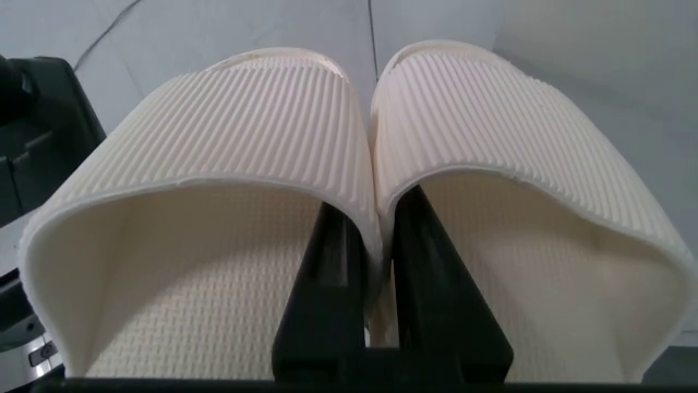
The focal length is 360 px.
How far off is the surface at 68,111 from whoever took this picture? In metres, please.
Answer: 0.456
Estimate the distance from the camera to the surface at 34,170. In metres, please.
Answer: 0.427
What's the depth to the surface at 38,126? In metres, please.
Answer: 0.439
